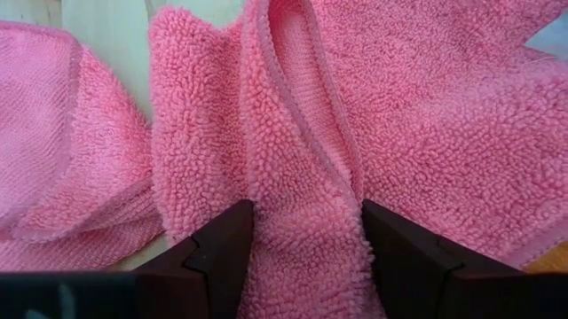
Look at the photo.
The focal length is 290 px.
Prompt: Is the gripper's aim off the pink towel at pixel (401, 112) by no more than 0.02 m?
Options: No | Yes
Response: No

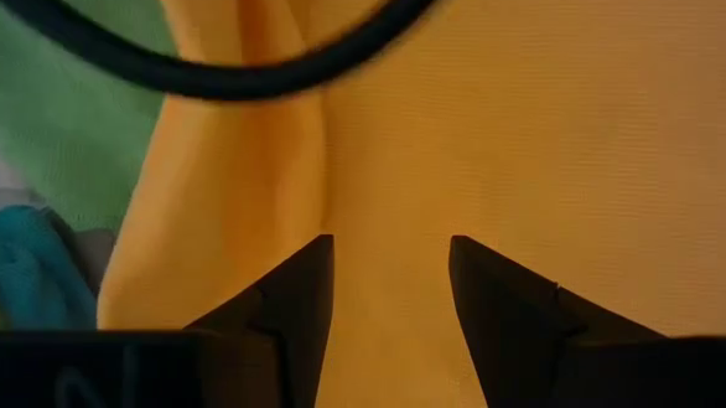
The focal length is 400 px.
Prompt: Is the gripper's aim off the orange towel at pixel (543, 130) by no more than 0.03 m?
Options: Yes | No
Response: No

